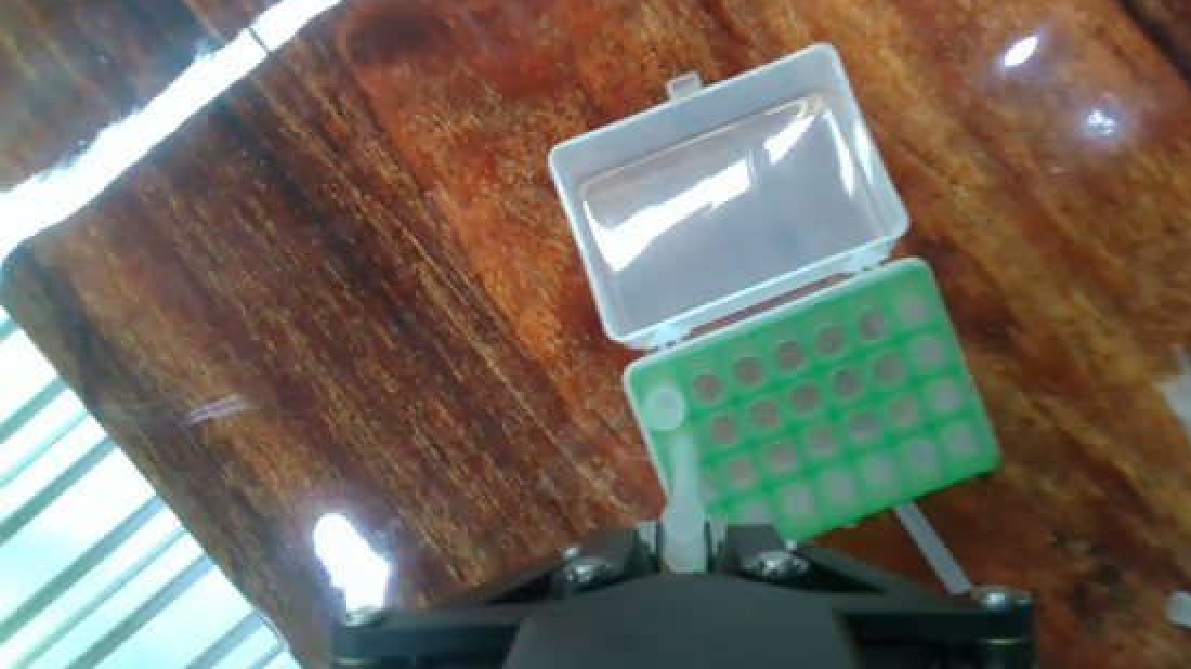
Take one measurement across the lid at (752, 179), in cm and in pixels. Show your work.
Real size ≈ 14.7 cm
Opposite edges: (579, 246), (868, 135)
Size in the image = √((868 − 579)² + (246 − 135)²) = 310 px
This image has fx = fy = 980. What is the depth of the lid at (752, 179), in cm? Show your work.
Distance from the camera = focal length × real size ÷ size in the image = 980 × 14.7 ÷ 310 = 46.5 cm
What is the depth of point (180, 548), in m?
0.49
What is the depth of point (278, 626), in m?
0.50
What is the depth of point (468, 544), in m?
0.50
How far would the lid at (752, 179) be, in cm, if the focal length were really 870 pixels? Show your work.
Distance from the camera = focal length × real size ÷ size in the image = 870 × 14.7 ÷ 310 = 41.3 cm
